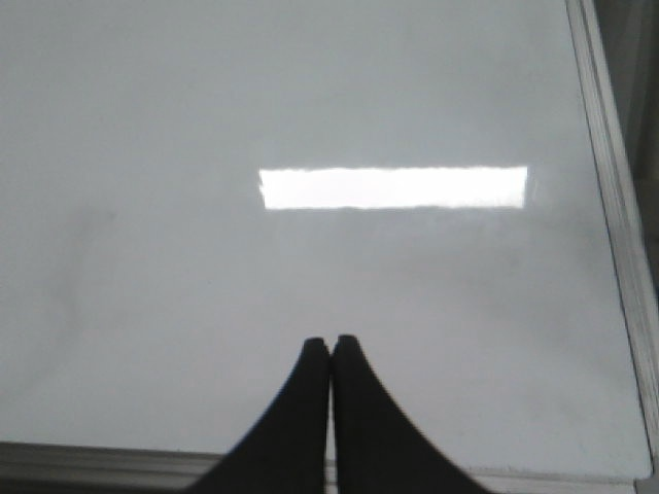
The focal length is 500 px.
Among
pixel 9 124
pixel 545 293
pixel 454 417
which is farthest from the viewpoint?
pixel 9 124

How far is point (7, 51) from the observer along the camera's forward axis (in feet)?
1.269

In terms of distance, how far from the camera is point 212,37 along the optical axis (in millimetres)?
384

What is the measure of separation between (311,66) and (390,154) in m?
0.094

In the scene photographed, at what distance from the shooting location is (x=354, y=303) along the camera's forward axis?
0.985ft

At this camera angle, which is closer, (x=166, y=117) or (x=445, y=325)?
(x=445, y=325)

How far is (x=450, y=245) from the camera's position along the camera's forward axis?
31.1 cm

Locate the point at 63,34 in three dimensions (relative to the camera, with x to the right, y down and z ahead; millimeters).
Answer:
(-208, -155, 390)

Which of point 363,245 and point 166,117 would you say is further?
point 166,117

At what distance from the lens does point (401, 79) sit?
1.185ft

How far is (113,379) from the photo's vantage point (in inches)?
11.39

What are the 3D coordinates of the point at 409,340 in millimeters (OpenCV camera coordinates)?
(43, 60, 290)

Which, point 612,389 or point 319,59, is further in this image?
point 319,59

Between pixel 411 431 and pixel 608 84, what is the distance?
352 millimetres

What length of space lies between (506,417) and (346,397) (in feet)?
0.717

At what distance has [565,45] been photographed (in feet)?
1.196

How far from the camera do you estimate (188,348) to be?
0.966ft

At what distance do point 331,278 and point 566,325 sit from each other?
13.7cm

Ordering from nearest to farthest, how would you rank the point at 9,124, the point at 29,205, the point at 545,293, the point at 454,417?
the point at 454,417 → the point at 545,293 → the point at 29,205 → the point at 9,124

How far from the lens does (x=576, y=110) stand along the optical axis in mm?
343

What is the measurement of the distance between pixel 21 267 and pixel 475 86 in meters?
0.322

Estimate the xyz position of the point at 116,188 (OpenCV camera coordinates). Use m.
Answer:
(-0.144, -0.032, 0.338)

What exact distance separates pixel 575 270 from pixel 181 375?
23.7 centimetres
